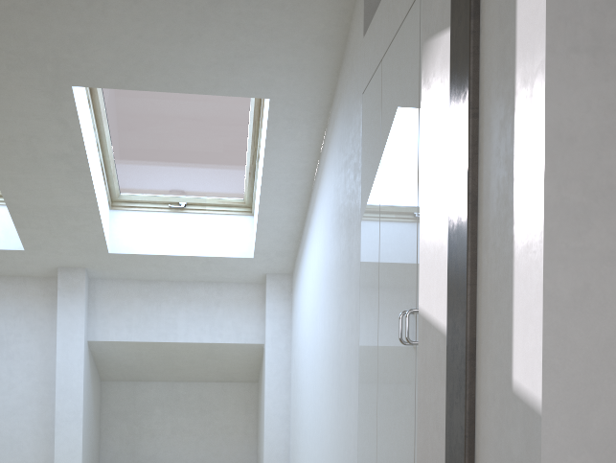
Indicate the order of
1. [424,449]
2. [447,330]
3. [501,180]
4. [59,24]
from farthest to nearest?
[59,24]
[424,449]
[447,330]
[501,180]

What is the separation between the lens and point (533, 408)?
1289 millimetres

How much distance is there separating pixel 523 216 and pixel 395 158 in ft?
5.91

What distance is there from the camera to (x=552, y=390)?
126 cm

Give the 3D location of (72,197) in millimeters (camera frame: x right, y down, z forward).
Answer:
(-1528, -207, 5697)

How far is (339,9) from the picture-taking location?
430 centimetres

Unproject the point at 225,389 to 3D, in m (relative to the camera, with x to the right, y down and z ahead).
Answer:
(-0.74, 1.40, 7.50)

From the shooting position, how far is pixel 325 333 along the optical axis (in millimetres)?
4851

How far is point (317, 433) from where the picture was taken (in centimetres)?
501

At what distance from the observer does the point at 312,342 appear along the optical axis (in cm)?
537

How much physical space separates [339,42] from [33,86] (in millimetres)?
1655

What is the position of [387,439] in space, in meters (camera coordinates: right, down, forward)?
(0.29, 0.77, 3.08)

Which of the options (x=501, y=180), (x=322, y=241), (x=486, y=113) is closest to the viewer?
(x=501, y=180)

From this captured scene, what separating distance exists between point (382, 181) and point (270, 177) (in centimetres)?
222

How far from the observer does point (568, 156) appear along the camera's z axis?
1319mm

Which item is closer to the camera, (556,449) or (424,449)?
(556,449)

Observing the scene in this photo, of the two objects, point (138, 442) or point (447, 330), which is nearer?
point (447, 330)

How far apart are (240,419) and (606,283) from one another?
6.47 metres

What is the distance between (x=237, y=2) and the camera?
4.26m

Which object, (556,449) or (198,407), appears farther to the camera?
(198,407)

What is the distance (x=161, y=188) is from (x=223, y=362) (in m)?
1.63

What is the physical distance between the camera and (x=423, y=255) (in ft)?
6.71

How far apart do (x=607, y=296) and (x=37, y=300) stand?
5.92m
